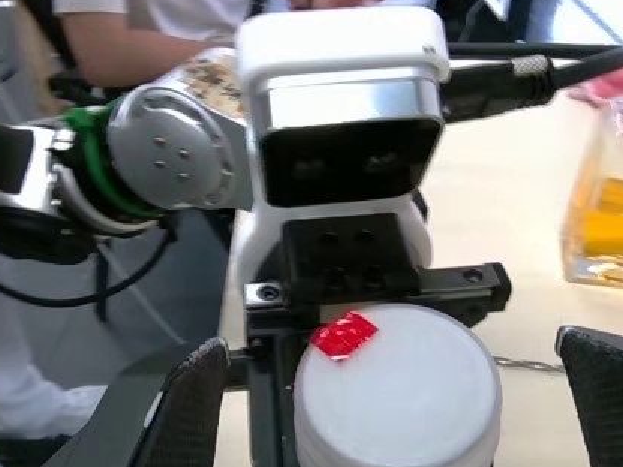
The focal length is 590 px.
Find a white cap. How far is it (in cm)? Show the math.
Pixel: (396, 421)
Edge pixels: (295, 411), (498, 428)
Span in the image = sqrt((498 - 295)**2 + (428 - 411)**2) = 204 px
Actual span ~ 3.2 cm
Depth = focal length * actual span / span in the image = 590 * 3.2 / 204 = 9.3 cm
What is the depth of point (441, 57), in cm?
12.3
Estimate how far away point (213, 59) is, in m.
0.249
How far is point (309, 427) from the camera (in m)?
0.091
